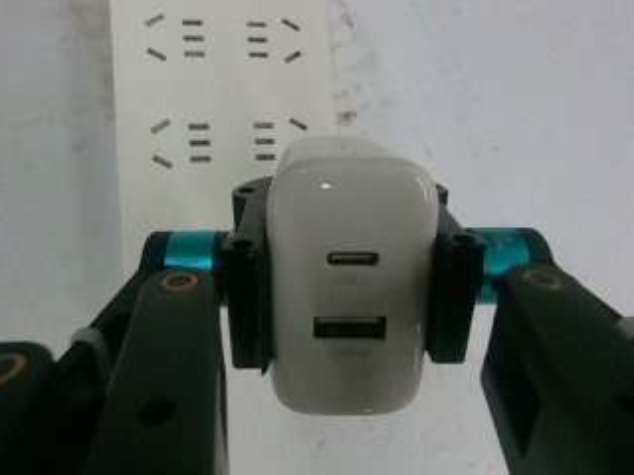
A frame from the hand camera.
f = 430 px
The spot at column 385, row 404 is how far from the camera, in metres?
0.098 m
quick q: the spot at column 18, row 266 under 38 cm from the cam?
yes
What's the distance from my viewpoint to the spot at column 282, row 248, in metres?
0.088 m
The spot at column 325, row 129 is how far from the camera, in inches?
7.0 in
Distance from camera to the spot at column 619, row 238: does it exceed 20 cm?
yes
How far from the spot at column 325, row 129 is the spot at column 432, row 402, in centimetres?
14.2 cm
